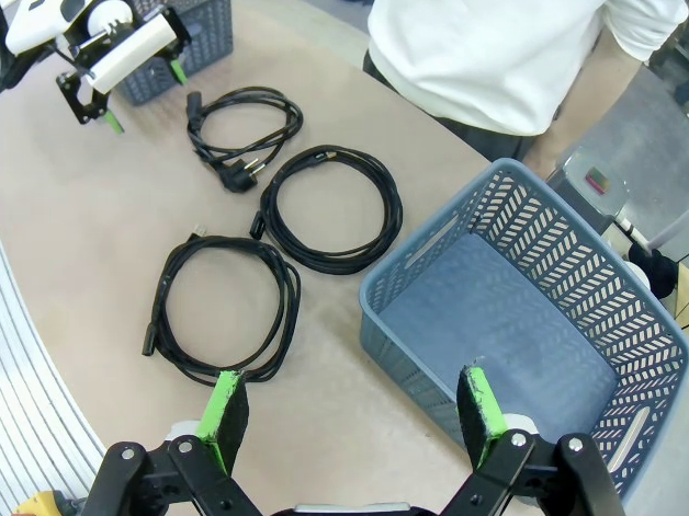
* **camera range to point (385,286):** 0.349 metres
* **distance point (135,135) to point (439,221):** 0.451 metres
* **farther of point (140,405) and point (420,23):** point (420,23)
* **point (439,221) depth from viewpoint:** 0.337 metres
